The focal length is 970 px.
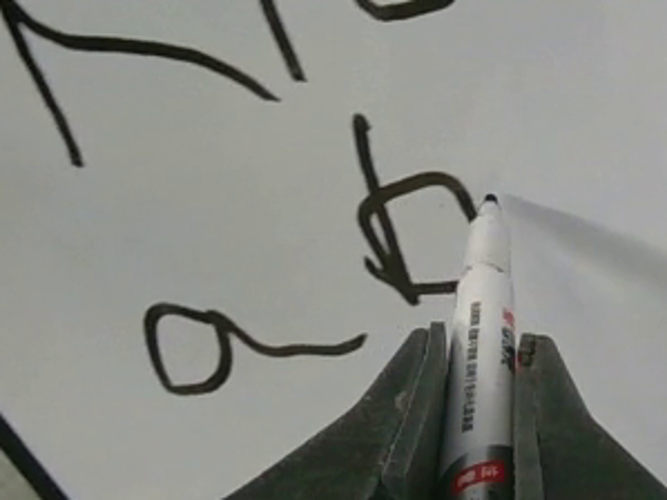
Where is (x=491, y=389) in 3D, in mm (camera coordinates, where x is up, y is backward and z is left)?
(-19, -128, -21)

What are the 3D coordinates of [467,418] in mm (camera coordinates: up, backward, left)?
(-21, -123, -17)

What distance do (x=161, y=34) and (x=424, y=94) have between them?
2.00 inches

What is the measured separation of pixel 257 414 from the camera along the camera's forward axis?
23.1cm

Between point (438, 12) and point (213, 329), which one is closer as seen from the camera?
point (438, 12)

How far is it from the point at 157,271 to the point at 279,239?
28 millimetres

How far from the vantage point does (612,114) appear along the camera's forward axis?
7.19 inches

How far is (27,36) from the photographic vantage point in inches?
7.72

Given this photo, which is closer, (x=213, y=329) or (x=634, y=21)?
(x=634, y=21)

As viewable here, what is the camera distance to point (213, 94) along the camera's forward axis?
0.641ft

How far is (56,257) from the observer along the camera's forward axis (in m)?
0.22

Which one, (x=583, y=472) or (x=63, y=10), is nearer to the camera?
(x=583, y=472)

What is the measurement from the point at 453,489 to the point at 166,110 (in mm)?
113

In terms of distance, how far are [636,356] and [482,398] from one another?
9.3 cm

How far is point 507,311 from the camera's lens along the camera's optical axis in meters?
0.15

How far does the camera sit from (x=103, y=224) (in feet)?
0.70

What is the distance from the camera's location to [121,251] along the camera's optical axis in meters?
0.22

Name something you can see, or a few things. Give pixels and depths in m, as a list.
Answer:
- white marker (480, 300): 0.150 m
